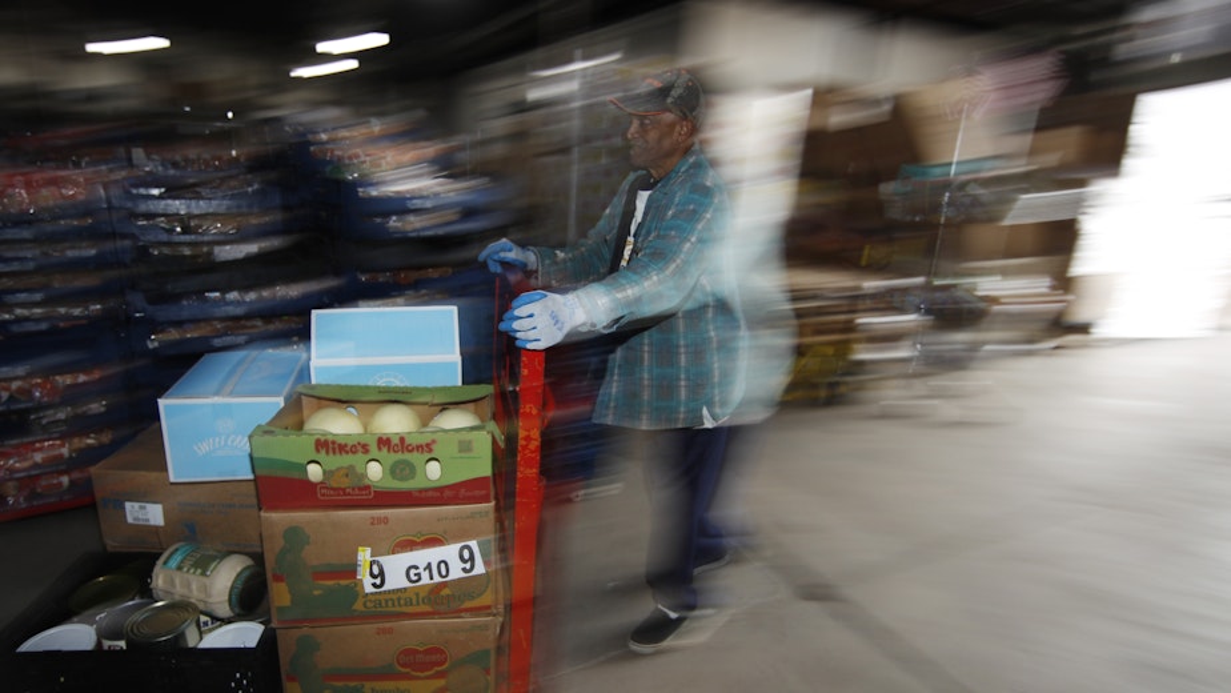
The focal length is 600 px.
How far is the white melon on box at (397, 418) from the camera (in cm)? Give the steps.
Opposite edges: (366, 425), (422, 424)
Actual span ≈ 13.2 cm
Span in pixels = √((422 − 366)² + (425 − 424)²) = 56 px
Distance from the camera = focal length × actual span ÷ span in pixels = 600 × 13.2 ÷ 56 = 141.4 cm
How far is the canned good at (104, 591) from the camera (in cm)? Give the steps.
Opposite edges: (68, 600), (139, 581)
Actual span ≈ 19.4 cm
Span in pixels = √((139 − 68)² + (600 − 581)²) = 73 px
Distance from the camera = focal length × actual span ÷ span in pixels = 600 × 19.4 ÷ 73 = 159.5 cm
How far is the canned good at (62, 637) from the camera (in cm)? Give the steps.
Opposite edges: (20, 644), (98, 642)
Actual span ≈ 18.4 cm
Span in pixels = √((98 − 20)² + (644 − 642)²) = 78 px
Distance from the camera = focal length × actual span ÷ span in pixels = 600 × 18.4 ÷ 78 = 141.5 cm
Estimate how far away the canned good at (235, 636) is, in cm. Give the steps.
Opposite edges: (203, 635), (262, 634)
Actual span ≈ 14.3 cm
Span in pixels = √((262 − 203)² + (635 − 634)²) = 59 px
Distance from the camera = focal length × actual span ÷ span in pixels = 600 × 14.3 ÷ 59 = 145.4 cm
